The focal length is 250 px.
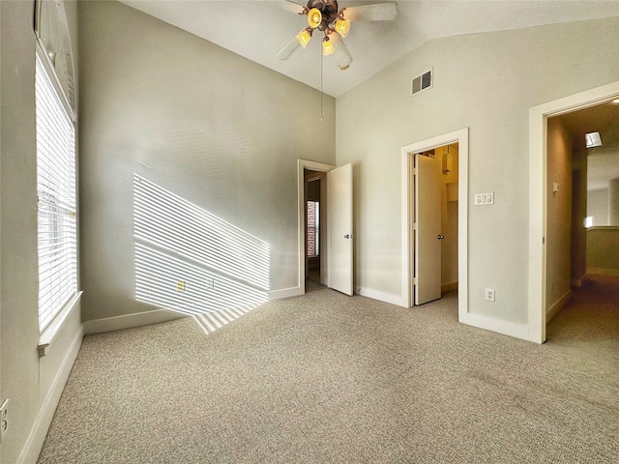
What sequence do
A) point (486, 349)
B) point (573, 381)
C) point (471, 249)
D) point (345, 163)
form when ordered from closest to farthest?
point (573, 381) < point (486, 349) < point (471, 249) < point (345, 163)

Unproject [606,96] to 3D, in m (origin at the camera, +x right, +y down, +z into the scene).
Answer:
(2.18, -1.00, 1.81)

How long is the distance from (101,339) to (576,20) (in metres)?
4.76

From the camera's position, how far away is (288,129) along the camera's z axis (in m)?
3.66

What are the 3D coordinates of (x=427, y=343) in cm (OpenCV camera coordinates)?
(102, 96, 212)

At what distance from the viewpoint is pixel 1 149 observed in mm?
883

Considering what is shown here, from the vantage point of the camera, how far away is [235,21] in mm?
2678

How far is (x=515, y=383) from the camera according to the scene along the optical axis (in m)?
1.57

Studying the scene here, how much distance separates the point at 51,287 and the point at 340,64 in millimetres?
3063

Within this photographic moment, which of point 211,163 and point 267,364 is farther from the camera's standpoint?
point 211,163

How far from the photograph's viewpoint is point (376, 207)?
3.51 m

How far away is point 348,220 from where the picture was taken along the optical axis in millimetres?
3682

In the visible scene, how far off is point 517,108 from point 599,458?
247cm

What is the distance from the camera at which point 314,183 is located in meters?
6.29

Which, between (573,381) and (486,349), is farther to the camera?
(486,349)

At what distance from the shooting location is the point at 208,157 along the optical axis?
296 centimetres

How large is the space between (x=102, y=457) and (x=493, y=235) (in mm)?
3140

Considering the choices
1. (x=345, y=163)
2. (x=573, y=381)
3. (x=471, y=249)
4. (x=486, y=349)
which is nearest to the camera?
(x=573, y=381)

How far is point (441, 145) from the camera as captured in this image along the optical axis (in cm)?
281

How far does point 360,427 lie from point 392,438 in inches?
5.9

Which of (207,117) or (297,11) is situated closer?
(297,11)

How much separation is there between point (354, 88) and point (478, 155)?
223cm

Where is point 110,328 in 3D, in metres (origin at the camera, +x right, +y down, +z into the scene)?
(-1.94, 0.94, 2.42)
